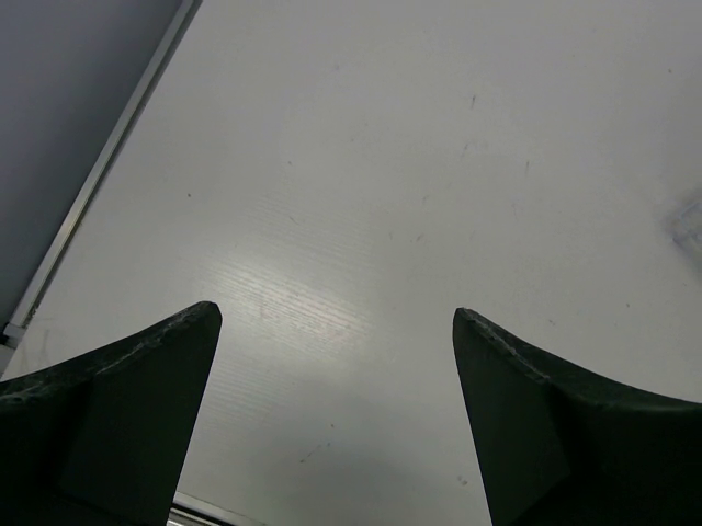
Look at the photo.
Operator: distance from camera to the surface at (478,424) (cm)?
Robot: 11.8 cm
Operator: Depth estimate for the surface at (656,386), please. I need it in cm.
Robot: 38.0 cm
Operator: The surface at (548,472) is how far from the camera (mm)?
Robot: 77 mm
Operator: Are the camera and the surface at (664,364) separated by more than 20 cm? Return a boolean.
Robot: true
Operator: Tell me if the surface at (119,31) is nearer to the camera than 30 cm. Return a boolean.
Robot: false
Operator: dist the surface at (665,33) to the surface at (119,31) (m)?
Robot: 0.566 m
